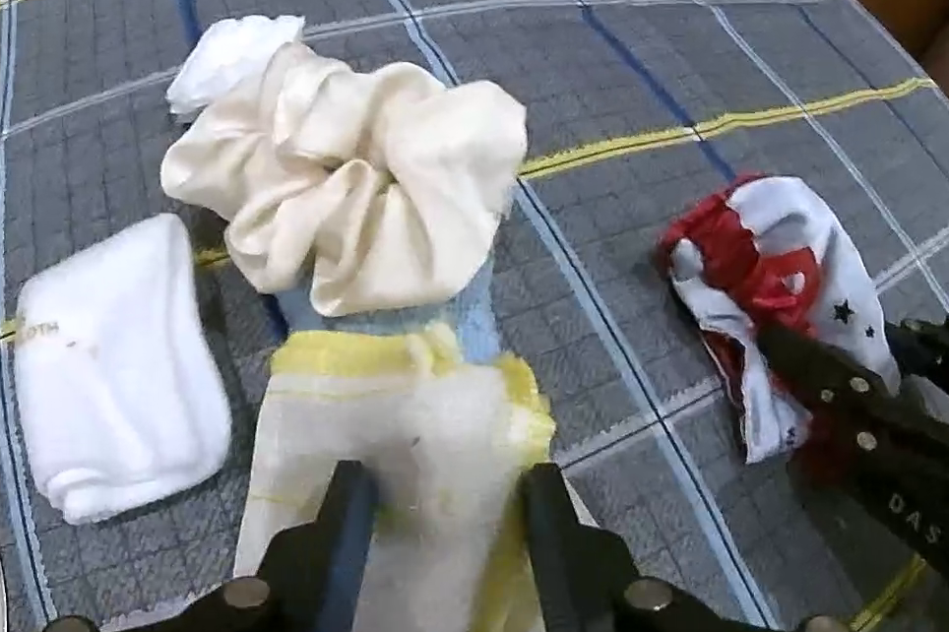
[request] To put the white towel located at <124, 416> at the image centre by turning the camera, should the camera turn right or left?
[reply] Left
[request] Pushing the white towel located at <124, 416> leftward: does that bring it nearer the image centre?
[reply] No
